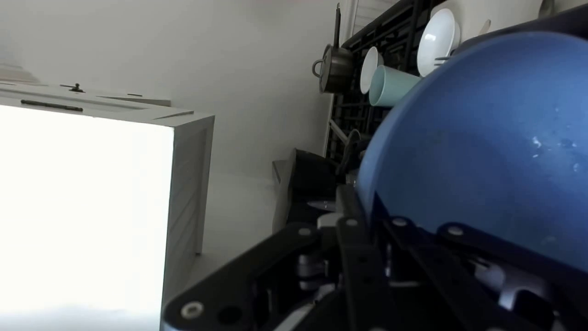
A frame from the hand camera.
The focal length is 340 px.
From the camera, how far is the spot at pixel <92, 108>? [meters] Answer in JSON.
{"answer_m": 0.405}

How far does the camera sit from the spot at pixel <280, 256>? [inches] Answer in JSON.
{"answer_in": 4.1}

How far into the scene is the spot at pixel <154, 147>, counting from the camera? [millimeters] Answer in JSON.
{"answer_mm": 367}

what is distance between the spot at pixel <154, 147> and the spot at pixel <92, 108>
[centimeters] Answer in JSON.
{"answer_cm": 10.9}

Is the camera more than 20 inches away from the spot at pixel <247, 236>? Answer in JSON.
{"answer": true}

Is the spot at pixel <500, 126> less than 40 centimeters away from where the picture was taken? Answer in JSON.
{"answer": true}

